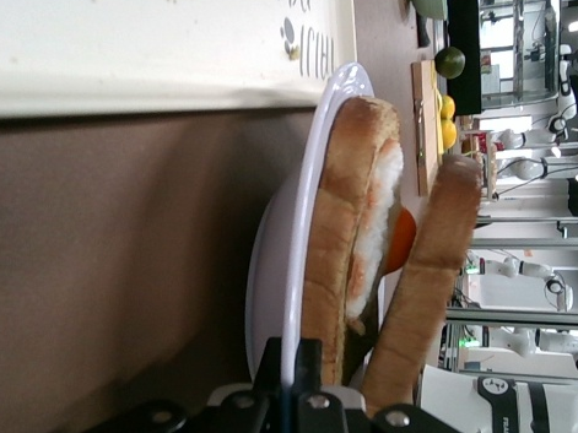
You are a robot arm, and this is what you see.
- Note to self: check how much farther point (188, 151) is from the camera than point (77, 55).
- 4.5 cm farther.
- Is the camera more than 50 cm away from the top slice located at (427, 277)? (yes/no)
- No.
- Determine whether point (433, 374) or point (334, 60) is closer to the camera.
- Point (334, 60) is nearer.
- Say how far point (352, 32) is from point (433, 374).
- Close to 59.2 cm.
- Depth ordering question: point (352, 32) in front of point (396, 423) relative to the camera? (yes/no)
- No.
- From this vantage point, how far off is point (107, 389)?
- It's about 12.7 cm away.
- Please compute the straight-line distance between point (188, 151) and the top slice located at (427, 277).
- Close to 10.5 cm.
